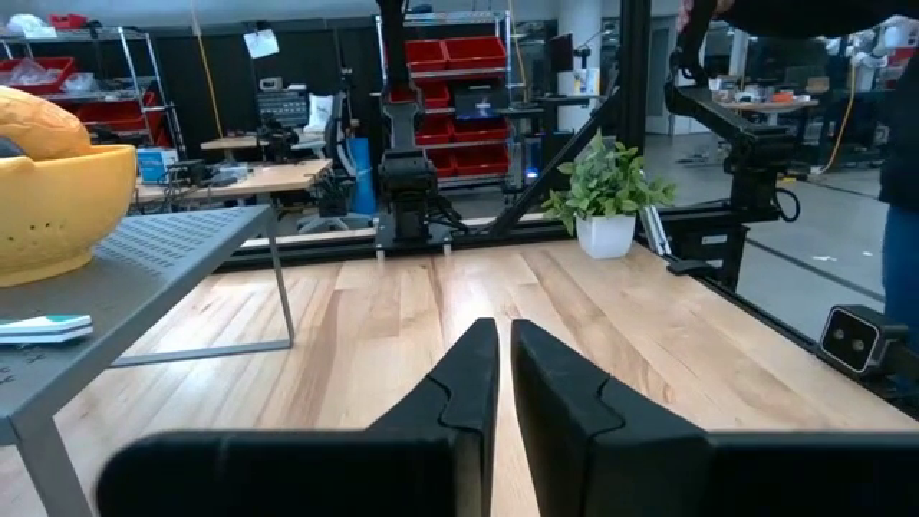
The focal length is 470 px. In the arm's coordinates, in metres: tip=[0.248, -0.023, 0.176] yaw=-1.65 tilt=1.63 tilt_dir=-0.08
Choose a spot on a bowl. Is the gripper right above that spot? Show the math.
Bowl: pixel (58, 201)
Spot straight below the gripper: below the image
Gap right in the image ≈ -0.235 m
Gap up in the image ≈ 0.154 m
Image right, in the arm's axes = (cos(yaw), sin(yaw)) = (cos(-1.65), sin(-1.65)) = (-0.079, -0.997)
Image up, in the arm's axes = (-sin(yaw), cos(yaw)) = (0.997, -0.079)
Move = gap right × image right + gap up × image up = -0.235 × (-0.079, -0.997) + 0.154 × (0.997, -0.079) = (0.172, 0.222) m
Target = tip + move = (0.248, -0.023) + (0.172, 0.222) = (0.420, 0.199) m
Distance to move = √(0.172² + 0.222²) = 0.281 m
Lined up (within 0.02 m)? 0.281 ≥ 0.02, so no
